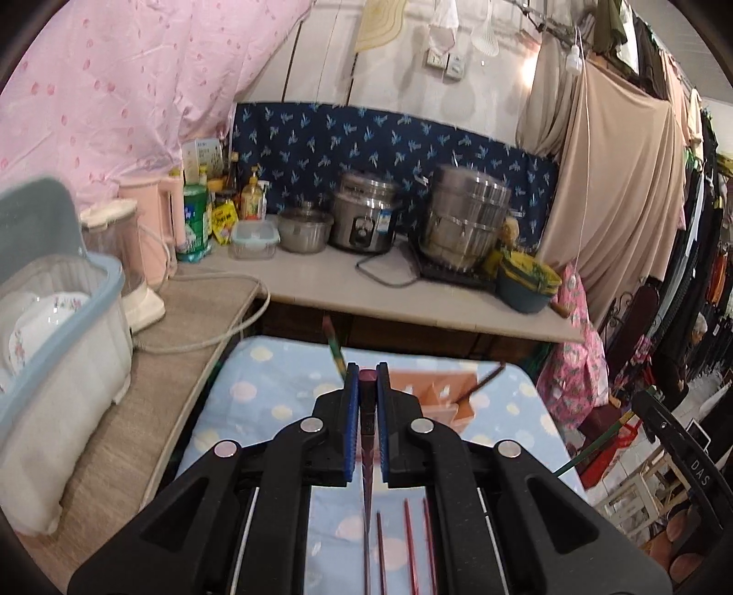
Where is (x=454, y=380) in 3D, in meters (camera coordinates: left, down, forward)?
(-0.125, 0.120, 0.378)

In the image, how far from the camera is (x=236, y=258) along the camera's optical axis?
76.3cm

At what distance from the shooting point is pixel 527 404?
51.3 cm

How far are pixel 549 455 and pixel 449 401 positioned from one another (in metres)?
0.27

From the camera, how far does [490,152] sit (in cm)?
100.0

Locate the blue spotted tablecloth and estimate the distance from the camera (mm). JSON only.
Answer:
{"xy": [257, 403], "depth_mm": 421}

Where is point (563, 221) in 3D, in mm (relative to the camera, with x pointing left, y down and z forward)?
(-865, -333, 994)

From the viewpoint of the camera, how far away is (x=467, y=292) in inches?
34.66

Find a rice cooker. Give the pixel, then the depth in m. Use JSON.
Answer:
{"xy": [364, 224], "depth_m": 0.882}

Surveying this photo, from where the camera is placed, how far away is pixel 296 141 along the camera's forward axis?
3.268 feet

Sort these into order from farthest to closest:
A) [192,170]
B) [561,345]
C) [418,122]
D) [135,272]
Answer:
1. [418,122]
2. [561,345]
3. [192,170]
4. [135,272]

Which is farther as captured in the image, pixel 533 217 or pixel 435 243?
pixel 533 217

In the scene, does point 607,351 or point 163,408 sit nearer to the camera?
point 163,408

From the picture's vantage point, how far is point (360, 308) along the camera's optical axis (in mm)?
679

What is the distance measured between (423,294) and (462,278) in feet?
0.58

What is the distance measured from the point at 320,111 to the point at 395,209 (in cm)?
51.7

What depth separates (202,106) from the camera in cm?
67.8

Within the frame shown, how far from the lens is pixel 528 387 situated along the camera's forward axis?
566 mm

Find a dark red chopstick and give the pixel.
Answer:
[367,440]

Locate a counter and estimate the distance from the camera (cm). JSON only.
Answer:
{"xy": [348, 284], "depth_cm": 76.7}

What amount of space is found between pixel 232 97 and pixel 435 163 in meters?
0.85

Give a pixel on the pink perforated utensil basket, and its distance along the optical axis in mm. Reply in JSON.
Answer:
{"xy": [440, 394], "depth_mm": 390}
